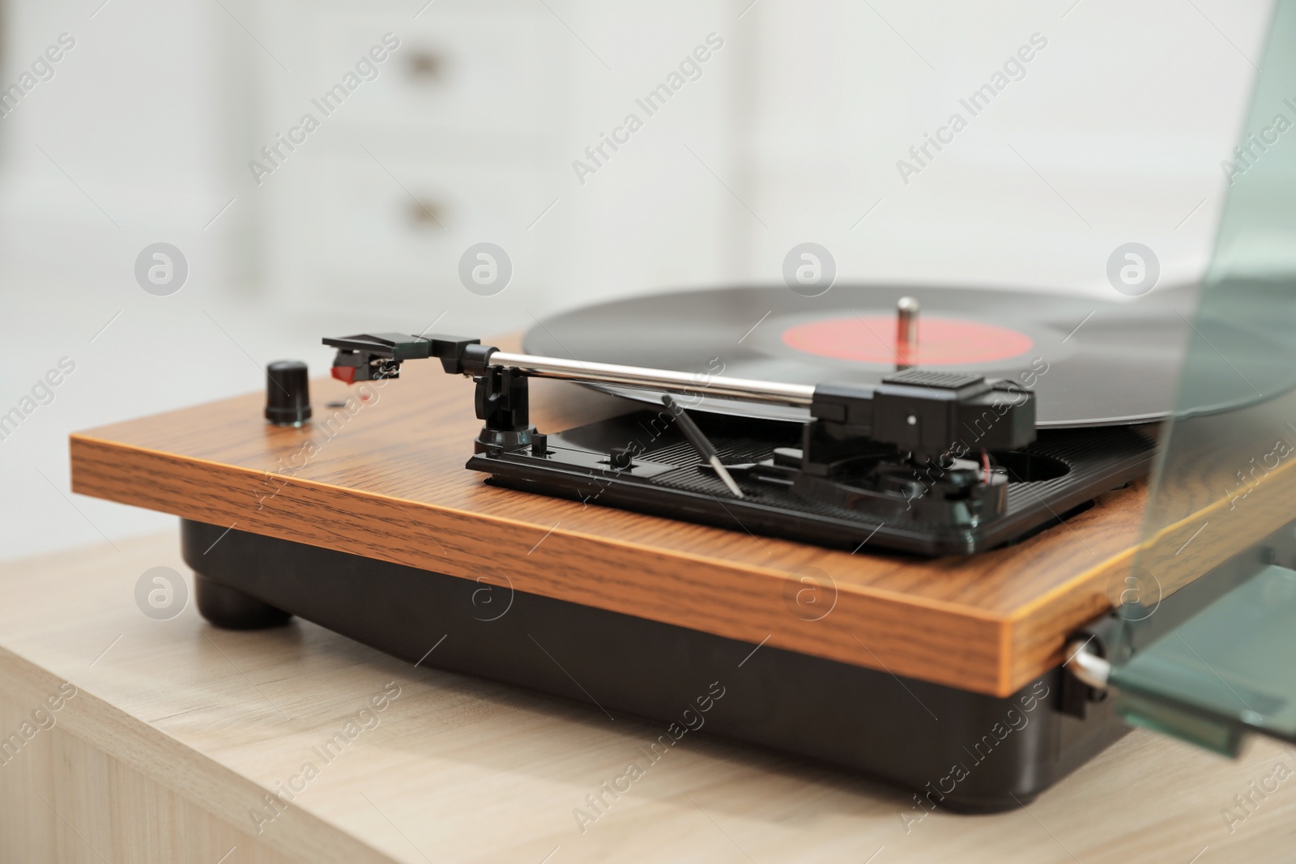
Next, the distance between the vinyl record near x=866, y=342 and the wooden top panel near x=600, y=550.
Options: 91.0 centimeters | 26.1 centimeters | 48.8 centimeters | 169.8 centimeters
26.1 centimeters
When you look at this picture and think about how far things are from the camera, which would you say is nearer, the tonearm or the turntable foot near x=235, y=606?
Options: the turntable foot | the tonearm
the tonearm
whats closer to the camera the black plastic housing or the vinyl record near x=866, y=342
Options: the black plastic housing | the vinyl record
the black plastic housing
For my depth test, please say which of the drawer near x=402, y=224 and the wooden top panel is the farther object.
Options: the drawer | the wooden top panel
the drawer
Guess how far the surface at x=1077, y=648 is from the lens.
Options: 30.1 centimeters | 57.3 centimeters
57.3 centimeters
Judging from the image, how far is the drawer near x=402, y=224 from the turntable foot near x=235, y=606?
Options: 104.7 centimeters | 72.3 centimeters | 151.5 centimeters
151.5 centimeters
